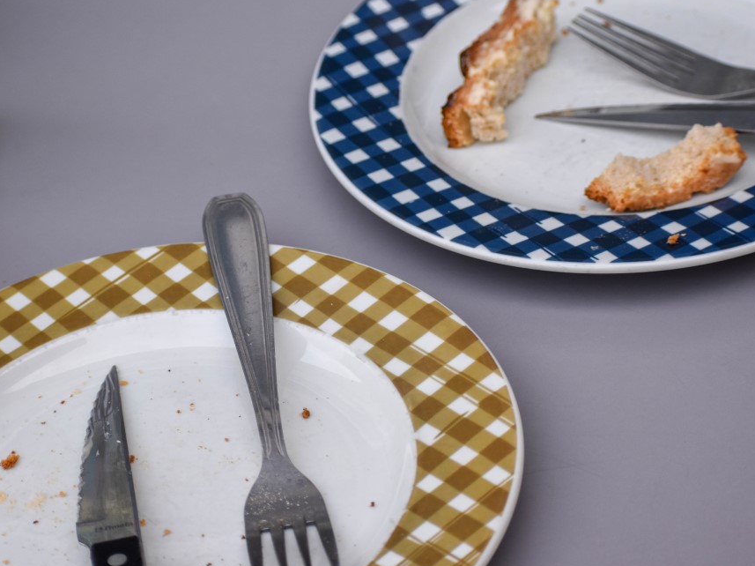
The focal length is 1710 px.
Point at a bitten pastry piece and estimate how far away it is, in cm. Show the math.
Location: (669, 172)
Endpoints: (591, 198), (740, 147)
Size in pixels = sqrt((740 - 591)^2 + (198 - 147)^2) = 157 px
True size: about 5.4 cm
Depth = focal length * true size / size in pixels = 1710 * 5.4 / 157 = 58.8 cm
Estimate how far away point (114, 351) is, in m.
0.56
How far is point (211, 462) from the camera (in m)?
0.53
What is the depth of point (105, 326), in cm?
55.8
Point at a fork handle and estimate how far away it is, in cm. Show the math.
Location: (247, 301)
Endpoints: (228, 195), (271, 456)
Size in pixels = sqrt((271 - 228)^2 + (456 - 195)^2) = 265 px
True size: about 8.6 cm
Depth = focal length * true size / size in pixels = 1710 * 8.6 / 265 = 55.5 cm
